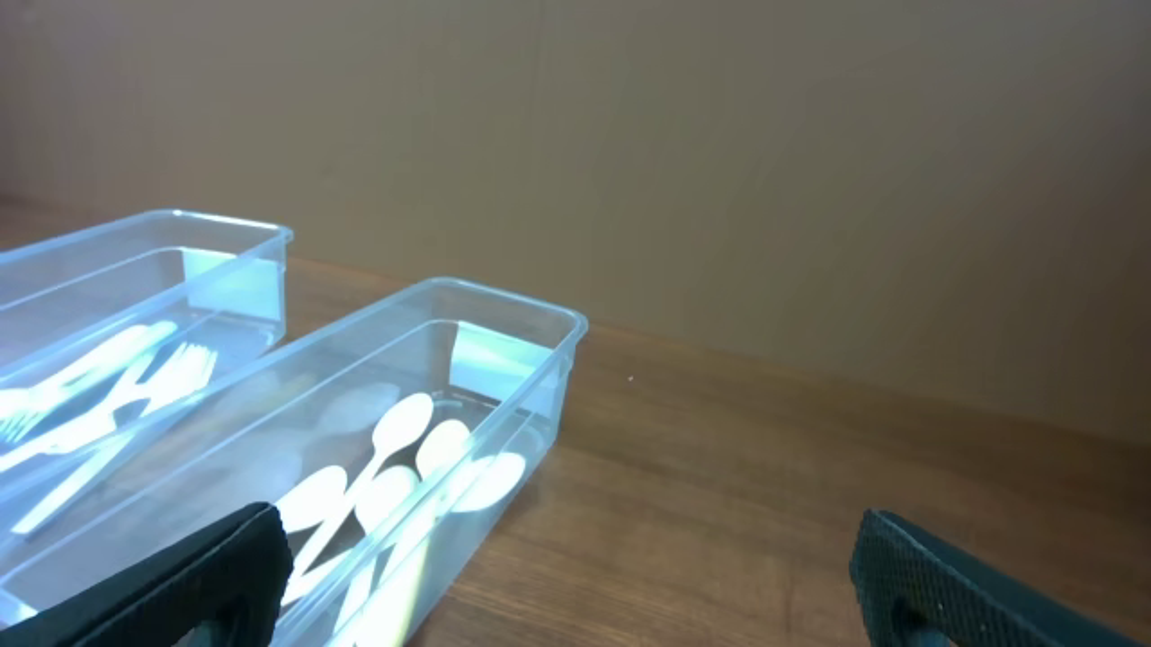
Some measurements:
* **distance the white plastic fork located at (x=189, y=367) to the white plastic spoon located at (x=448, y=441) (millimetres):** 229
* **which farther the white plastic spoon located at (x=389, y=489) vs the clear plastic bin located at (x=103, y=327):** clear plastic bin
